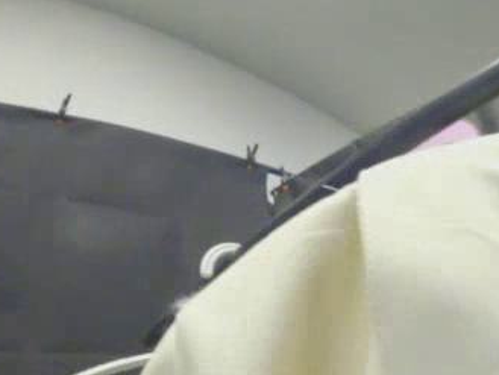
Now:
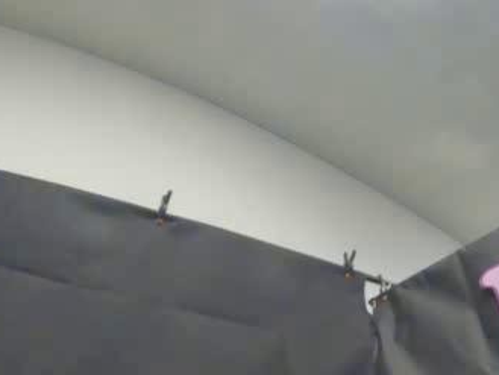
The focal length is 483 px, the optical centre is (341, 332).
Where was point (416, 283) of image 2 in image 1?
[315, 172]
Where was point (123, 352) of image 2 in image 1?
[13, 244]
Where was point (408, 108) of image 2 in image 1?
[326, 14]
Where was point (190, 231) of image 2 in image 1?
[88, 129]
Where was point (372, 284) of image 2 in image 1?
[274, 176]
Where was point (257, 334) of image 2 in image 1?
[146, 224]
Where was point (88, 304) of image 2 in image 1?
out of view
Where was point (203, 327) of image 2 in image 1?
[93, 218]
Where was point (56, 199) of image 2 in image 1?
out of view
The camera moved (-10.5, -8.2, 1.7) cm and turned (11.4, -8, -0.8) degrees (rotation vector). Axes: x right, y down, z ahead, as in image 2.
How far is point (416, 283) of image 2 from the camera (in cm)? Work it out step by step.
Same point in image 1: (315, 172)
Lens distortion: too large to triangulate
Depth by eye ~ 139.8 cm
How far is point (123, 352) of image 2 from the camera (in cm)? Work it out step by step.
Same point in image 1: (13, 244)
Lens distortion: too large to triangulate
Depth by eye ~ 86.6 cm
